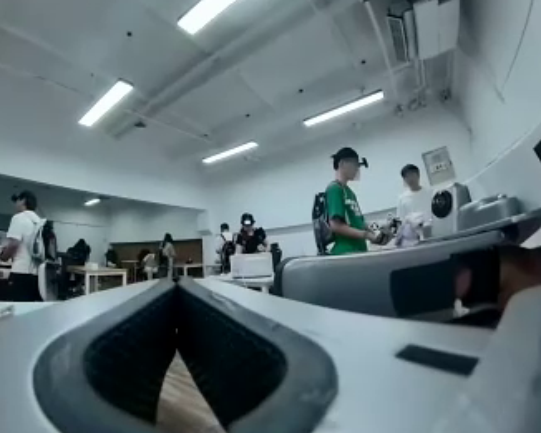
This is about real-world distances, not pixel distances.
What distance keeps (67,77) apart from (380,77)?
4.813 m

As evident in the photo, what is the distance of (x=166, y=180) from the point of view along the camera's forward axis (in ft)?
17.122

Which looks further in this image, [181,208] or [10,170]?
[181,208]

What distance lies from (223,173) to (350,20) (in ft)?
14.148

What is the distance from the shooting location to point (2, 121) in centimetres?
215.2

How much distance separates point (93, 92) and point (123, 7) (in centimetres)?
170.8

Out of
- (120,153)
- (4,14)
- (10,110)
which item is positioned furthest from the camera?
(120,153)

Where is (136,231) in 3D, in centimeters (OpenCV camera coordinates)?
(-333.8, 50.5, 589.9)

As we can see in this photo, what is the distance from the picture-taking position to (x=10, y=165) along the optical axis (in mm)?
2348

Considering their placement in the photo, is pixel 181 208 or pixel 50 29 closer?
pixel 50 29

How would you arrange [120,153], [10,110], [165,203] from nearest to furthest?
[10,110] < [120,153] < [165,203]

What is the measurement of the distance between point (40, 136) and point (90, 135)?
962 millimetres

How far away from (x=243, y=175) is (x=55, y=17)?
15.857ft

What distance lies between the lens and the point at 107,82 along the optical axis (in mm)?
2810

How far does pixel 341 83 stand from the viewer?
3777 millimetres

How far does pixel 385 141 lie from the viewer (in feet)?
15.486

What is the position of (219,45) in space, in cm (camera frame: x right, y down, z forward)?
(-49.7, -213.0, 267.9)

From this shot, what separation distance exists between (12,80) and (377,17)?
5290mm

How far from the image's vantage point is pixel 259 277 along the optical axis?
2.781 meters

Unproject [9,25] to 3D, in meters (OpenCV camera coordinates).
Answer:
(-2.886, -2.197, 1.274)

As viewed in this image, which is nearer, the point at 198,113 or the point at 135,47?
the point at 135,47

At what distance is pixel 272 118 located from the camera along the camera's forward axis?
4.307 metres

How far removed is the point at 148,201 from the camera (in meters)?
4.754
